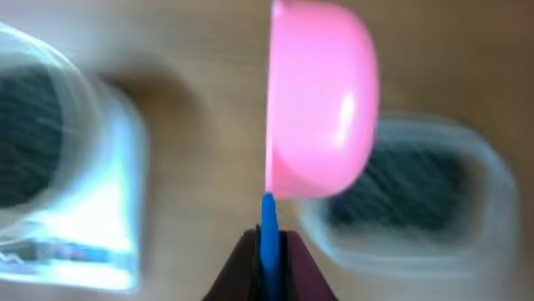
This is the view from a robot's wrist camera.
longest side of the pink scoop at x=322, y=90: 7 cm
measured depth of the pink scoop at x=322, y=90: 11 cm
